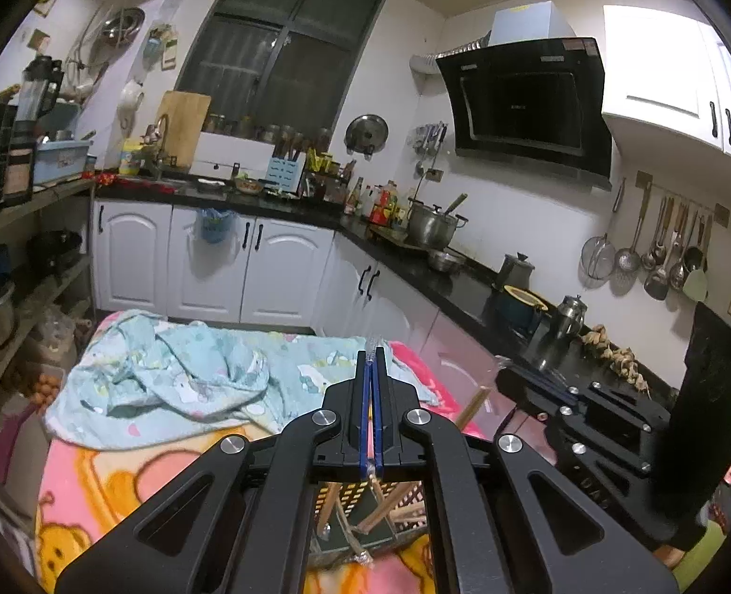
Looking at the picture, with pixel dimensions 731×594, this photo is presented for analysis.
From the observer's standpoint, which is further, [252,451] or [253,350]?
[253,350]

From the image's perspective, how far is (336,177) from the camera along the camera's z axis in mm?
1765

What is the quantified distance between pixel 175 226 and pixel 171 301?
0.381m

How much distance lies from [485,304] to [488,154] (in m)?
0.876

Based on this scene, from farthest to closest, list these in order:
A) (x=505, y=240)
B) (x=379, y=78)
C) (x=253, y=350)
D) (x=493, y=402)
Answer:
(x=379, y=78), (x=505, y=240), (x=493, y=402), (x=253, y=350)

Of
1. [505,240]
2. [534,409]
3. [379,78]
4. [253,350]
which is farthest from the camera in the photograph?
[379,78]

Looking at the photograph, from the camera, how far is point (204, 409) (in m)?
0.373

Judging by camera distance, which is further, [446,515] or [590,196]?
[590,196]

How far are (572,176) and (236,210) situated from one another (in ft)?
4.854

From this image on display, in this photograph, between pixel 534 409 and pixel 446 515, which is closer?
pixel 446 515

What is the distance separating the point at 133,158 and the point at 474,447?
191.2 centimetres

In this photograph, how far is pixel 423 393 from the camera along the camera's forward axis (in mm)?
630

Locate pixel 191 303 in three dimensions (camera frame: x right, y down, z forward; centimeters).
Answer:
(-88.1, 3.8, 128.4)

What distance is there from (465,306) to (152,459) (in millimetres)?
769

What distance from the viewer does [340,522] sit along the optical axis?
0.231 m

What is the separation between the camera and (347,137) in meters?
1.749

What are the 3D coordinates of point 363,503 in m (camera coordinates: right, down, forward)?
(-0.002, 0.235, 0.271)

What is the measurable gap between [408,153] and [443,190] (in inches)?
19.14

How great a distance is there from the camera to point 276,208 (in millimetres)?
1311

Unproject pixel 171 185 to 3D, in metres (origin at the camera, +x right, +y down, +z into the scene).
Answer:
(-0.937, -0.534, 1.099)

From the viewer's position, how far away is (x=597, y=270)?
815mm

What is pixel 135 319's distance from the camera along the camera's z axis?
0.479 m

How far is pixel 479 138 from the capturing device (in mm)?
1218
